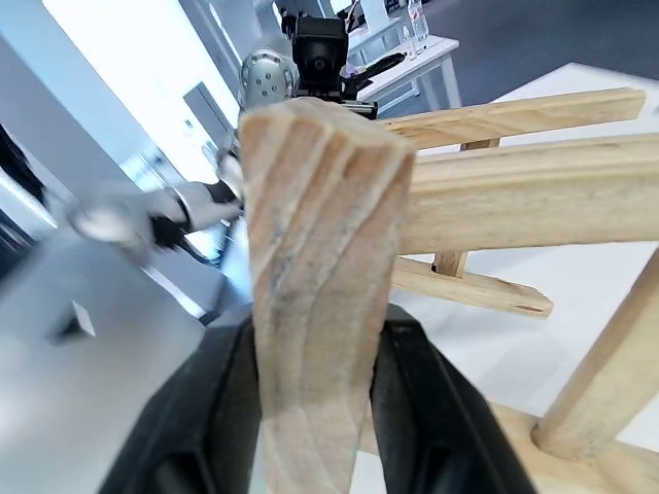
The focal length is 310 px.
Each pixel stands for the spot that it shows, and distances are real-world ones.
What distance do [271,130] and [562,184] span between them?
69 millimetres

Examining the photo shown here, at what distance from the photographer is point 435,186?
76mm

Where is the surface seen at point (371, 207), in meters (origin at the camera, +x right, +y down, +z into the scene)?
(0.009, -0.013, 0.065)

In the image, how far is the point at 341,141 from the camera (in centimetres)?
6.1

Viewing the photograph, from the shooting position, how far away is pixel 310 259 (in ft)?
0.22

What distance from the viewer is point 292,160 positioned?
62 mm

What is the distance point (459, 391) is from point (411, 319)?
2.0 centimetres

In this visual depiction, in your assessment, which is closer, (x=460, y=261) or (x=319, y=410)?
(x=319, y=410)

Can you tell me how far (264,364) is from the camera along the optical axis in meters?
0.08

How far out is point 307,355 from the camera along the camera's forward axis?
0.246ft

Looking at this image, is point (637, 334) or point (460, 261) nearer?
point (637, 334)

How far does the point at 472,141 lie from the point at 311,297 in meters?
0.17

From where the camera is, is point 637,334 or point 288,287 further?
point 637,334

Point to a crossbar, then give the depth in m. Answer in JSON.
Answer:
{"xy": [469, 288], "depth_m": 0.262}

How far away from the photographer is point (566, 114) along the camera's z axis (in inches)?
6.95

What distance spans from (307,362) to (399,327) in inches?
0.93

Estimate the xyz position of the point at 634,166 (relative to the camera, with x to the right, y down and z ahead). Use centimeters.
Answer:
(7.3, -2.5, 7.3)

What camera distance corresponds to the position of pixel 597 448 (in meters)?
0.13
